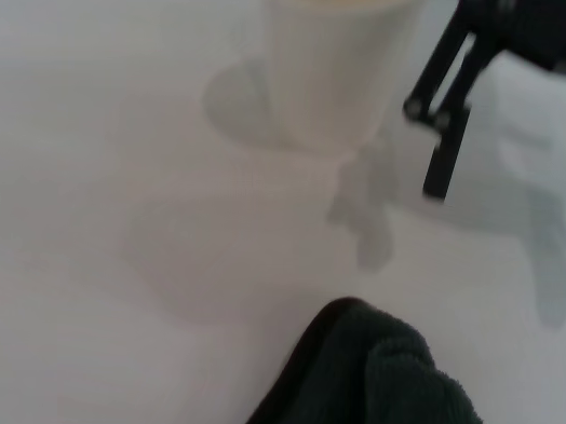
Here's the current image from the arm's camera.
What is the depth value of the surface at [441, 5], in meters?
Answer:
About 0.389 m.
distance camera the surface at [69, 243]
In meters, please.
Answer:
About 0.259 m.
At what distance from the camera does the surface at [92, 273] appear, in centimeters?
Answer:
About 25.1 cm.
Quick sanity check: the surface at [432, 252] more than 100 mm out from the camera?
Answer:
Yes.
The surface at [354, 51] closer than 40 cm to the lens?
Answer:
Yes.
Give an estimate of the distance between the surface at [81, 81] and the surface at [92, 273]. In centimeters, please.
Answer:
About 11.8 cm.
